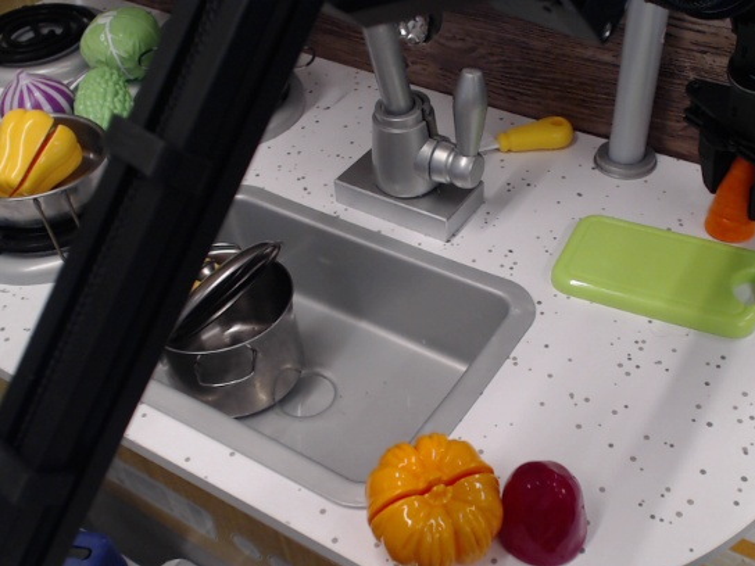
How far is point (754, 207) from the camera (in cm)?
51.6
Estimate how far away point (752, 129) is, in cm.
47.7
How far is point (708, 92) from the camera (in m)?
0.507
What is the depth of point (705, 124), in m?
0.513
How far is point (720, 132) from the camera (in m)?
0.512
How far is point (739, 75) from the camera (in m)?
0.449
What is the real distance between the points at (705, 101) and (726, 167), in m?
0.054
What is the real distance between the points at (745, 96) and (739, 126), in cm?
2.4
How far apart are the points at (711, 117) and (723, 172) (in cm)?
4.6
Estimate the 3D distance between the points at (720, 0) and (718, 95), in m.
0.186
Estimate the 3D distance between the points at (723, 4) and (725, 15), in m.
0.008
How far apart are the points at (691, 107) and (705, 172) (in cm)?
4.2
